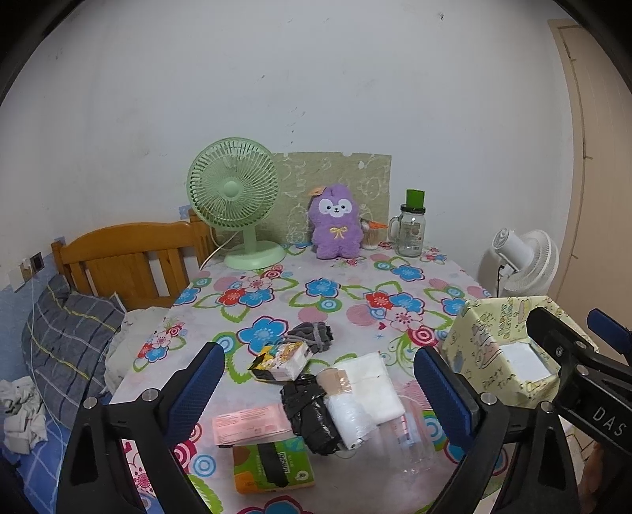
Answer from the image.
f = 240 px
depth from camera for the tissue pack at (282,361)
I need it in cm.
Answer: 26.6 cm.
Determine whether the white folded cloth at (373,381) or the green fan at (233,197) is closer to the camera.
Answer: The white folded cloth.
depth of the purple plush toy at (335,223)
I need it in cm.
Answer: 62.5 cm.
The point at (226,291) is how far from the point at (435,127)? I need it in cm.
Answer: 78.0 cm.
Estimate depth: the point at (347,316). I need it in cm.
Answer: 41.8 cm.
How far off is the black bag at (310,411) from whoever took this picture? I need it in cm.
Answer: 22.1 cm.
